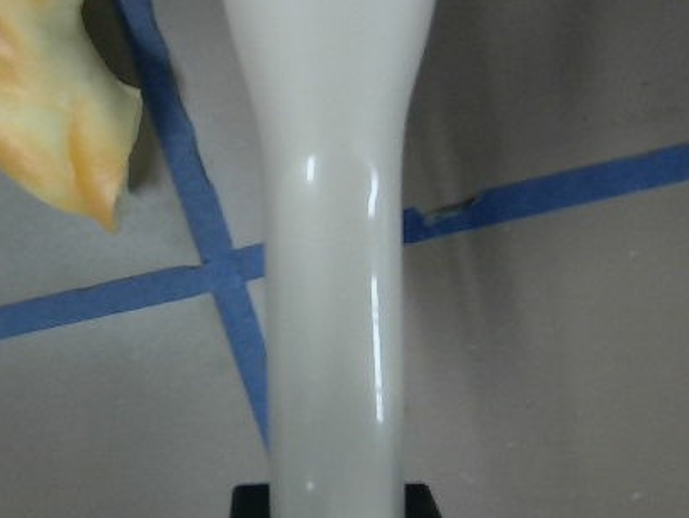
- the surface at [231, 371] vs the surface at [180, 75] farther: the surface at [231, 371]
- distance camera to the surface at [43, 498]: 9.5 inches
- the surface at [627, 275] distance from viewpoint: 8.4 inches
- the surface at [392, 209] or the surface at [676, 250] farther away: the surface at [676, 250]
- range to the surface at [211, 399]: 9.0 inches
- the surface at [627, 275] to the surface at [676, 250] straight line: 0.5 inches
